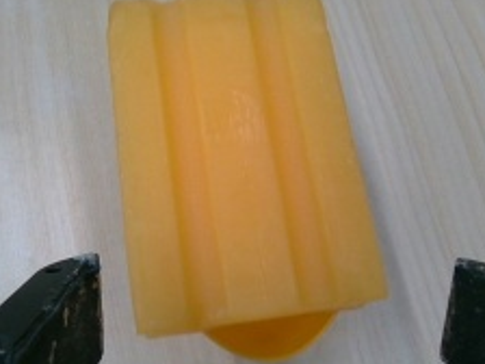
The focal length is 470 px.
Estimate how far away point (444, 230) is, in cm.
22.5
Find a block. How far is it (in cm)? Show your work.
Location: (245, 170)
Edge pixels: (122, 188), (358, 162)
Size in the image = sqrt((358 - 122)^2 + (188 - 162)^2) = 237 px
Physical size: about 7.0 cm
Depth = focal length * physical size / size in the image = 470 * 7.0 / 237 = 13.9 cm
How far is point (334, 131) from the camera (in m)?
0.142
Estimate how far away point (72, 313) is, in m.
0.082
